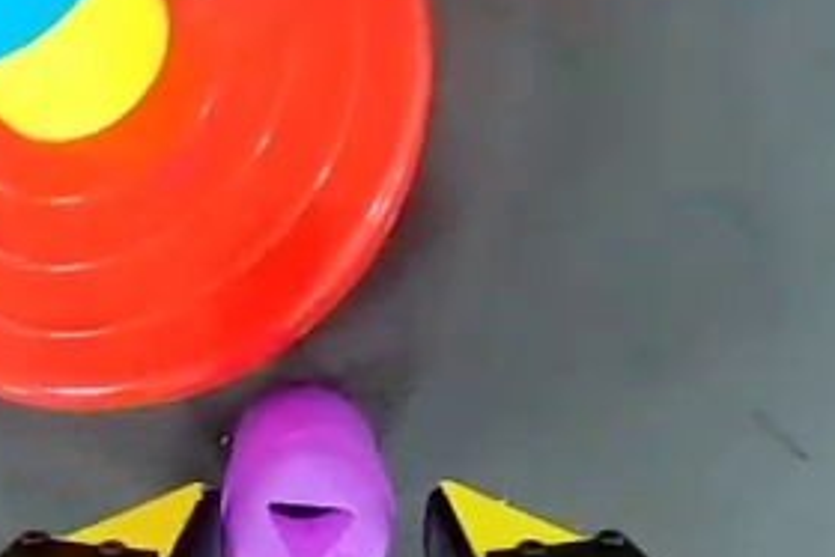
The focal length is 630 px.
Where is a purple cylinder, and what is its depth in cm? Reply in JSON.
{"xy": [305, 501], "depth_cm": 10.2}
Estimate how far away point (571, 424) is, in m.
0.160
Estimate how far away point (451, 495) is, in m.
0.105
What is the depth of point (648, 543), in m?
0.160
